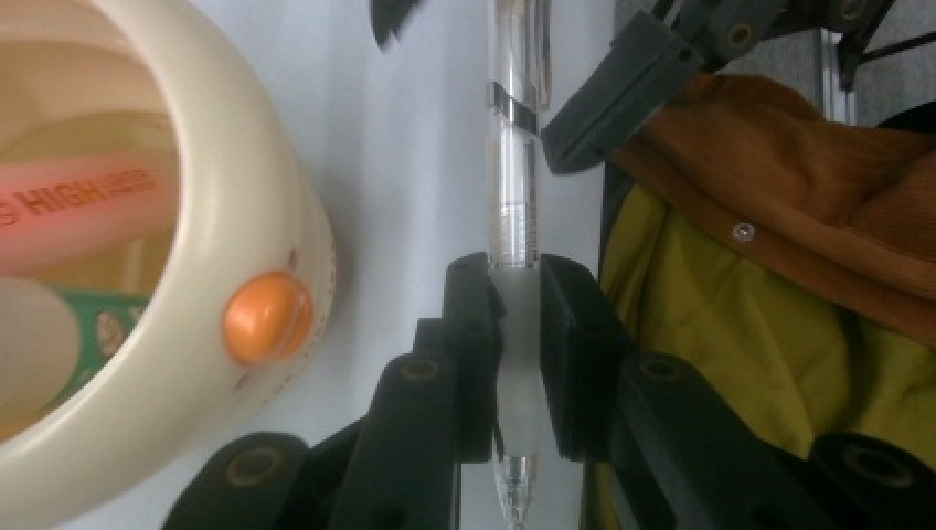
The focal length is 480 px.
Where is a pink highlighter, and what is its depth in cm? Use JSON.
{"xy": [76, 204], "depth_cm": 10.8}
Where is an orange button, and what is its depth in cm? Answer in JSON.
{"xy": [266, 319], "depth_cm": 7.9}
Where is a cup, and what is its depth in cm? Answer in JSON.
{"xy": [221, 221], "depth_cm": 7.7}
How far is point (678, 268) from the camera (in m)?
0.257
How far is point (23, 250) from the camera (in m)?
0.097
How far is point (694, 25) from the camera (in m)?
0.101
